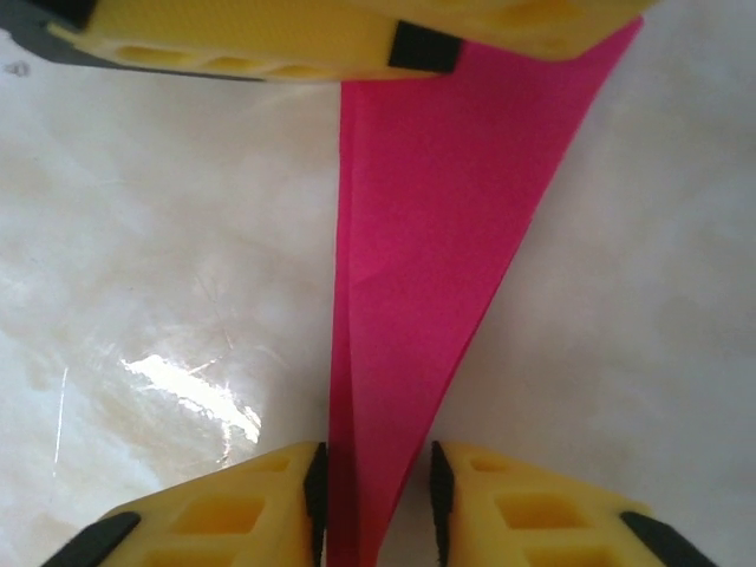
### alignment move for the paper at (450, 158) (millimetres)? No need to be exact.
Shift it 13 millimeters right and 56 millimeters up.

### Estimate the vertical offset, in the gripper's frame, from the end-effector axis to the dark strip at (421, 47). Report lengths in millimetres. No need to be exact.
Should be 75 millimeters up.

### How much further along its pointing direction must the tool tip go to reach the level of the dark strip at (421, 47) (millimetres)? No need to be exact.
Estimated 25 millimeters.

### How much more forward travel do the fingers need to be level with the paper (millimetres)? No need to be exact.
20 millimeters ahead.

